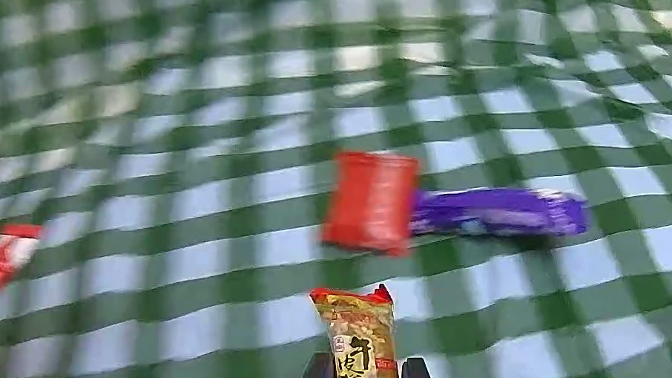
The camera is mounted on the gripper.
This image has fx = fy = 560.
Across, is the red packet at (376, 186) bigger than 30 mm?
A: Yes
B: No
A: Yes
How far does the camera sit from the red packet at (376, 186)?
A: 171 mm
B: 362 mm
B: 362 mm
